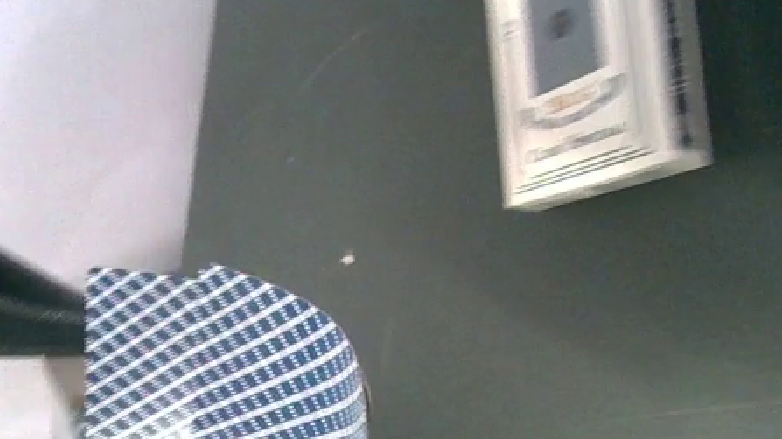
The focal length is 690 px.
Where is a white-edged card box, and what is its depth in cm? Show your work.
Pixel: (597, 77)
Endpoints: (491, 53), (697, 30)
Size in the image = sqrt((697 - 491)**2 + (53 - 30)**2) = 207 px
Real size ~ 7.0 cm
Depth = focal length * real size / size in the image = 690 * 7.0 / 207 = 23.3 cm
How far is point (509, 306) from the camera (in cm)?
27.4
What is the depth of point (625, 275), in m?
0.23
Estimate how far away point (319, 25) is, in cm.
39.7
